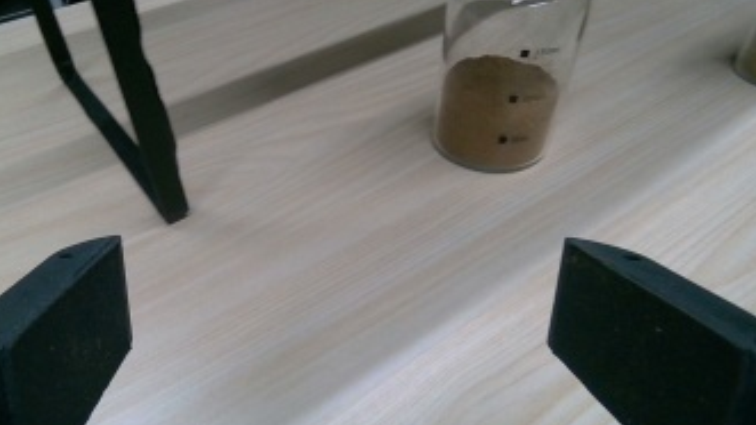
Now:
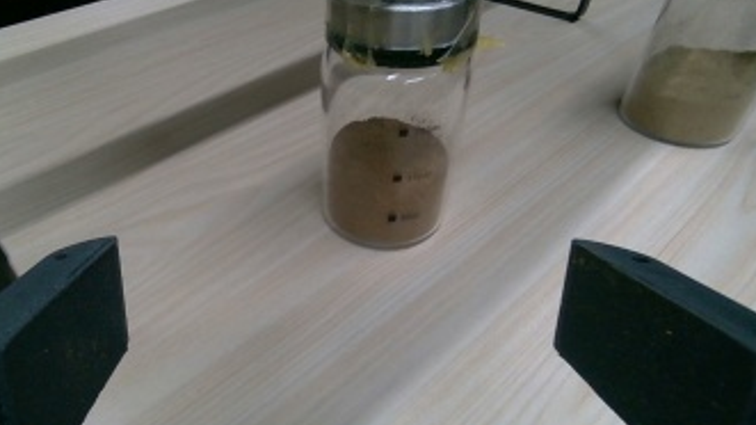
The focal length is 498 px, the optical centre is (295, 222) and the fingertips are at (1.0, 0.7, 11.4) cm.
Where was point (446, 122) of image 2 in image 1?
[565, 48]
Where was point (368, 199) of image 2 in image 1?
[481, 122]
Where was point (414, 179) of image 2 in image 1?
[528, 101]
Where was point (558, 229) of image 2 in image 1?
[663, 163]
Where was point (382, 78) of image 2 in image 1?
[509, 4]
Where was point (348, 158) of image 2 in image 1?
[461, 85]
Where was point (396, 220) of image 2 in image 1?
[506, 142]
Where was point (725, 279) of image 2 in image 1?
out of view
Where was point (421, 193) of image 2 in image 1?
[532, 117]
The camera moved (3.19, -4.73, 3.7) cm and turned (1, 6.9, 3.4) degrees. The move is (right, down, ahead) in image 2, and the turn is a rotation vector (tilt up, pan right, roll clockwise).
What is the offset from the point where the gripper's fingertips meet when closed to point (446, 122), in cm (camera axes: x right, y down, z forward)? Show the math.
Match in image 1: (565, 48)
Lens distortion: small
With the camera's turn undone = (565, 48) rotated by (-1, -6.9, -3.4) degrees = (481, 54)
Parallax in y = 54 − 122 = -68 px
Pixels from centre = 54 − 222 = -168 px
Depth = (focal length × move down − pixels from centre × move ahead) / parallax = (498 × (-4.73) − (-168) × 3.7) / (-68) = (-2355.54 − (-621.6)) / (-68) = -1733.94 / (-68) = 25.5 cm
Right of the camera = (x − centre x) × depth / focal length = (446 − 295) × 25.5 / 498 = 7.7 cm
Down from the camera = (y − centre y) × depth / focal length = (122 − 222) × 25.5 / 498 = -5.1 cm
From the fingertips = (right, down, depth) − fingertips = (7.7, -5.1, 25.5) − (1.0, 0.7, 11.4) = (6.7, -5.8, 14.1) cm
If I closed now, would that point be between the fingertips? no
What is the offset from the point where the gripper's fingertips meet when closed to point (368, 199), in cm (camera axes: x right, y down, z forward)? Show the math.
Match in image 1: (481, 122)
Lens distortion: small
With the camera's turn undone = (481, 122) rotated by (-1, -6.9, -3.4) degrees = (409, 126)
Parallax in y = 126 − 199 = -73 px
Pixels from centre = 126 − 222 = -96 px
Depth = (focal length × move down − pixels from centre × move ahead) / parallax = (498 × (-4.73) − (-96) × 3.7) / (-73) = (-2355.54 − (-355.2)) / (-73) = -2000.34 / (-73) = 27.4 cm
Right of the camera = (x − centre x) × depth / focal length = (368 − 295) × 27.4 / 498 = 4.0 cm
Down from the camera = (y − centre y) × depth / focal length = (199 − 222) × 27.4 / 498 = -1.3 cm
From the fingertips = (right, down, depth) − fingertips = (4.0, -1.3, 27.4) − (1.0, 0.7, 11.4) = (3.0, -2.0, 16.0) cm
If I closed now, would that point be between the fingertips? no
